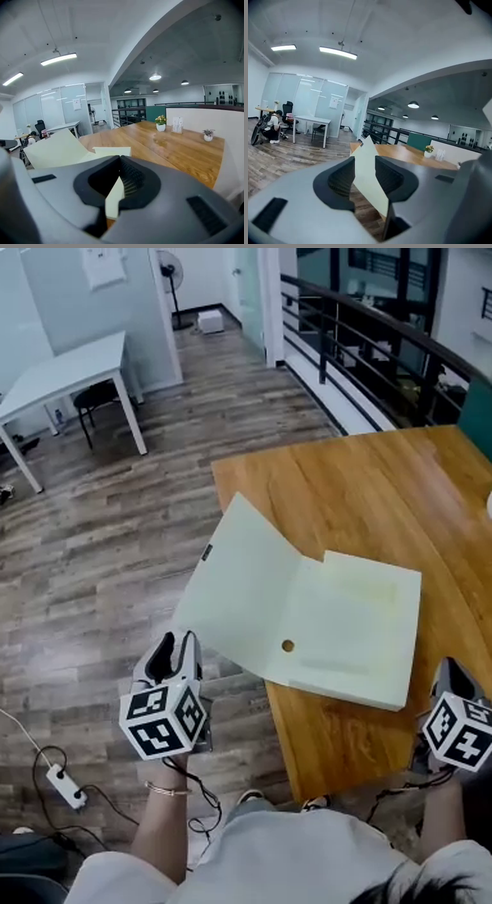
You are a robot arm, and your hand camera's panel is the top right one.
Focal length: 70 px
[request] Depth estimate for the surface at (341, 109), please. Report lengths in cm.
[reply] 294 centimeters
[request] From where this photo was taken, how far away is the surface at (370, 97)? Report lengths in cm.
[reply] 334 centimeters
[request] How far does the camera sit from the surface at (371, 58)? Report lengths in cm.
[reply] 230 centimeters
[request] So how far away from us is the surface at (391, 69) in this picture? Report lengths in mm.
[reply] 2153 millimeters
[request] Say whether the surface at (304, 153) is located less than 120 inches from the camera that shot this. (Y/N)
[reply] Y
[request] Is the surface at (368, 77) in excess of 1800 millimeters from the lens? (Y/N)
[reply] Y
